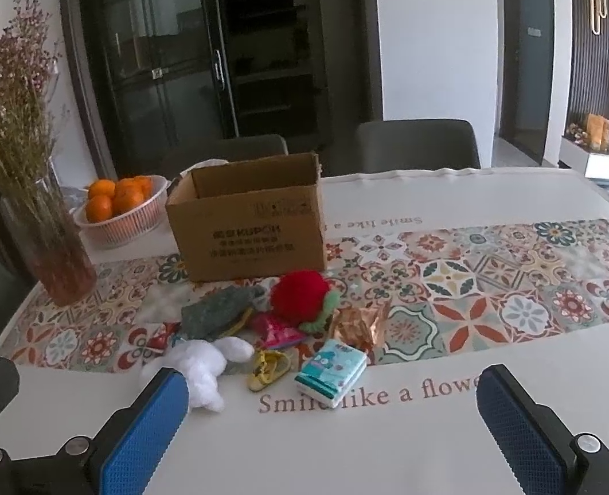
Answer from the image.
What distance separates the spot at pixel x=576, y=105 from the fruit basket located at x=121, y=221? Answer in centimetres.
Answer: ~315.5 centimetres
the tissue pack located at x=331, y=370 further from lens than the cardboard box located at x=248, y=230
Yes or no?
Answer: no
Would you say the fruit basket located at x=121, y=221 or the plush toy located at x=206, y=368 is farther from the camera?
Answer: the fruit basket
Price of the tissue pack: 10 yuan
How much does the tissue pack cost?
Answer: The tissue pack costs 10 yuan.
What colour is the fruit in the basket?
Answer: The fruit in the basket is orange.
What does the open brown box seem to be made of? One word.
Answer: Cardboard
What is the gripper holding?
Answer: The gripper isn't holding anything.
